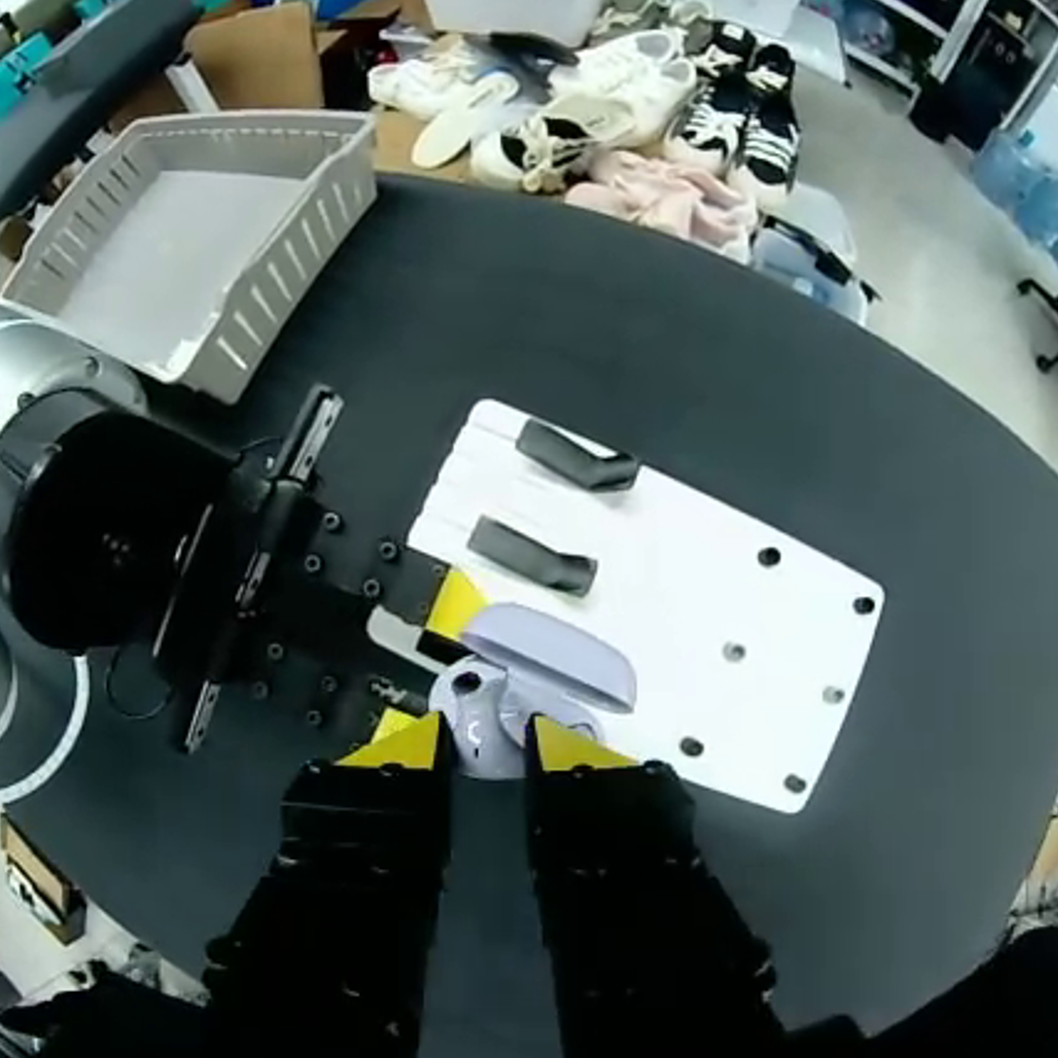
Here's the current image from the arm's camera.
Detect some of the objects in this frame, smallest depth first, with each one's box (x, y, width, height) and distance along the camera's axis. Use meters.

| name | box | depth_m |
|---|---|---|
| black handle | [468, 518, 129, 79] | 0.273 |
| white board | [409, 401, 476, 412] | 0.276 |
| black handle | [515, 419, 127, 74] | 0.282 |
| gray plastic basket | [0, 111, 377, 290] | 0.380 |
| black and white sneaker | [728, 94, 72, 117] | 0.564 |
| black and white sneaker | [662, 74, 91, 102] | 0.580 |
| white shoe | [471, 94, 163, 99] | 0.585 |
| white shoe | [367, 50, 116, 71] | 0.648 |

